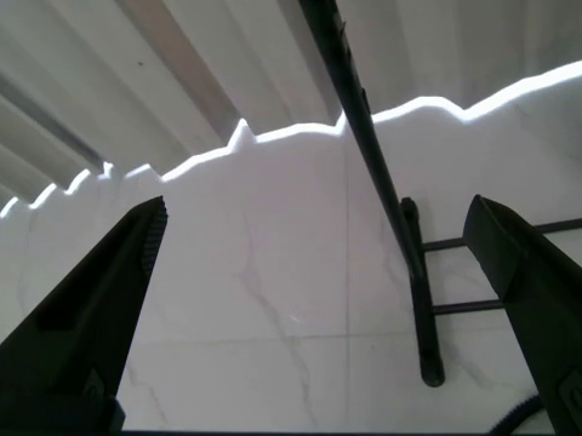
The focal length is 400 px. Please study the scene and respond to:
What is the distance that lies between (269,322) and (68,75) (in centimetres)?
77.1

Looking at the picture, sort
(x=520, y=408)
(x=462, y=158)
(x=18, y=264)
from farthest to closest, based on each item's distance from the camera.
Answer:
(x=18, y=264)
(x=462, y=158)
(x=520, y=408)

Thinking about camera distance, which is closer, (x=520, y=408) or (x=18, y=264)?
(x=520, y=408)

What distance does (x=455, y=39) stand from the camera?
32.04 inches

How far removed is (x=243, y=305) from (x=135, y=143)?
0.575 m

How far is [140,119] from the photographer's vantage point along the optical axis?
1.094 metres

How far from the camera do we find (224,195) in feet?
3.777

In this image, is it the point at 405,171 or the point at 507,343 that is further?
the point at 405,171

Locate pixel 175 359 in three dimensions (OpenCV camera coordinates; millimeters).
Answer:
(-284, 348, 961)

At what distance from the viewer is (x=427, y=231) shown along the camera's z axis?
91.4cm

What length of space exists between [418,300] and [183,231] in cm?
67.7

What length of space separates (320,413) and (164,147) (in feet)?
2.806

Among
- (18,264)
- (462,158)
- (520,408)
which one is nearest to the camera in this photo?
(520,408)

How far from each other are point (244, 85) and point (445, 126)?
513 mm

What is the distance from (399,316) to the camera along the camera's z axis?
2.725 feet

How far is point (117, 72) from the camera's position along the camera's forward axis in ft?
3.046

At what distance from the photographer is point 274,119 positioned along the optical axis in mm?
1092

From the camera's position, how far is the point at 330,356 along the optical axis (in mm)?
840

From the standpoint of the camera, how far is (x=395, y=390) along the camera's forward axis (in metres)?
0.762

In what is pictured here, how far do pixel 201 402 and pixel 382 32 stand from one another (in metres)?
0.899

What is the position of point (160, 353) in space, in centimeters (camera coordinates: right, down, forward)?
(-32.7, 34.0, 98.2)

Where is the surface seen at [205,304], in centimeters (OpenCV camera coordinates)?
(-21.9, 22.3, 100.7)
